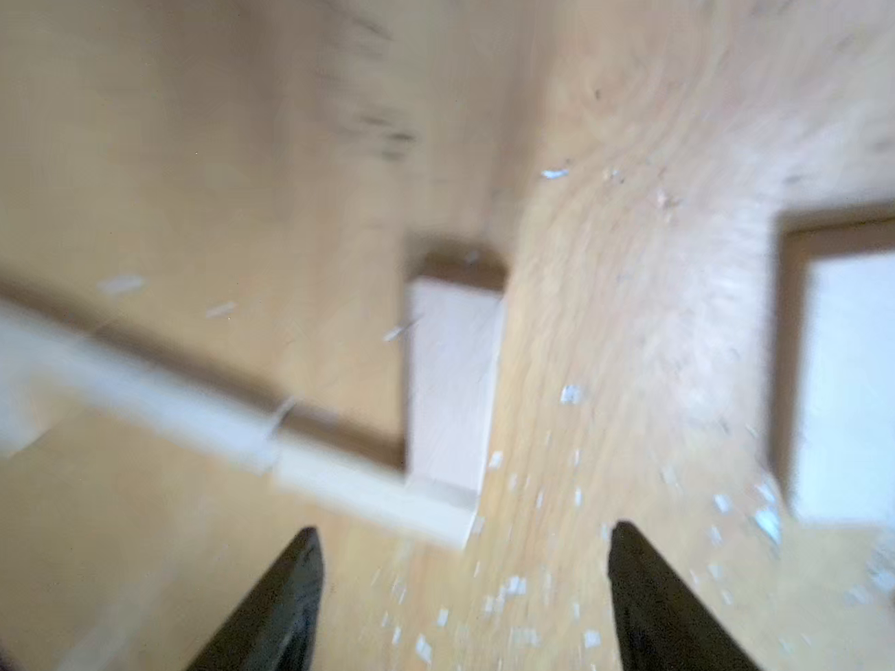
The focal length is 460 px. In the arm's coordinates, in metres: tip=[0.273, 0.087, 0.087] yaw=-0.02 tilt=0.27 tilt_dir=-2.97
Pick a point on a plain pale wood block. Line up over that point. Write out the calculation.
Plain pale wood block: at (871, 278)
Spot straight below the gripper: (514, 331)
Gap right in the image ≈ 0.087 m
Gap up in the image ≈ 0.038 m
Image right, in the arm's axes = (cos(yaw), sin(yaw)) = (cos(-0.02), sin(-0.02)) = (1.000, -0.020)
Image up, in the arm's axes = (-sin(yaw), cos(yaw)) = (0.020, 1.000)
Move = gap right × image right + gap up × image up = 0.087 × (1.000, -0.020) + 0.038 × (0.020, 1.000) = (0.088, 0.036) m
New position = tip + move = (0.273, 0.087) + (0.088, 0.036) = (0.361, 0.123) m
Distance to move = √(0.088² + 0.036²) = 0.095 m
Lined up to begin with (within 0.02 m)? 0.095 ≥ 0.02, so no
